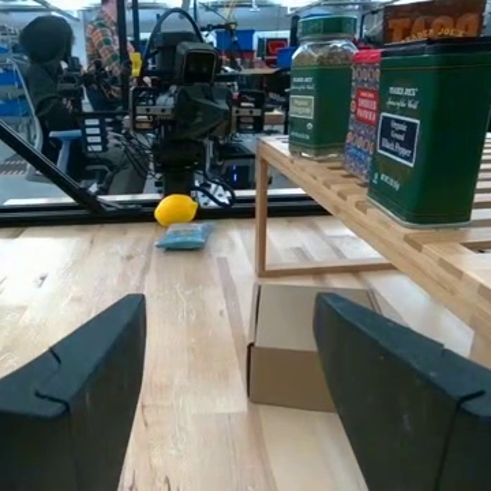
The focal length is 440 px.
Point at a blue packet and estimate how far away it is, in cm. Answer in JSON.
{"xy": [184, 237], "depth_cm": 63.6}
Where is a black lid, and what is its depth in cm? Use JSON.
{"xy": [445, 45], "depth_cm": 18.1}
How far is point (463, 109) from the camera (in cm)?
18.8
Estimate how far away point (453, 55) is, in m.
0.182
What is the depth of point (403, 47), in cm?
20.7
